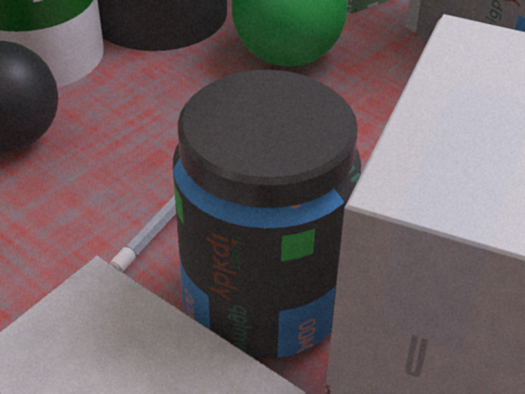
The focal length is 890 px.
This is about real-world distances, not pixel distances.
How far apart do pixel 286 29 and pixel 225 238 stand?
0.195 meters

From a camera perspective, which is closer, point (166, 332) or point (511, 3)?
point (166, 332)

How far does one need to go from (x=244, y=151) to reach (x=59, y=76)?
22.7 centimetres

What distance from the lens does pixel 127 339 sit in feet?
1.156

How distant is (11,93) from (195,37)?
144 millimetres

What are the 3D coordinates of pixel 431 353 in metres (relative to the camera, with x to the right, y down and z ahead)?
(0.047, 0.043, 0.248)

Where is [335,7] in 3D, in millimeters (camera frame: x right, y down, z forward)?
(41, -104, 493)

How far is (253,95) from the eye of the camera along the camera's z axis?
340 millimetres

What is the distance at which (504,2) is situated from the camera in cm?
49.1

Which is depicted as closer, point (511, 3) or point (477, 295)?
point (477, 295)

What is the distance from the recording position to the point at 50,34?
19.23 inches

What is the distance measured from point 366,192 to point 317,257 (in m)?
0.110

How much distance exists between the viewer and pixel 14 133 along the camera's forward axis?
443 millimetres

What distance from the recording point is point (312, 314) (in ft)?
1.177

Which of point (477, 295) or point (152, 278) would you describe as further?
point (152, 278)

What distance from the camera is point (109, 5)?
0.527 metres

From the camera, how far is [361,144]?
0.479 metres
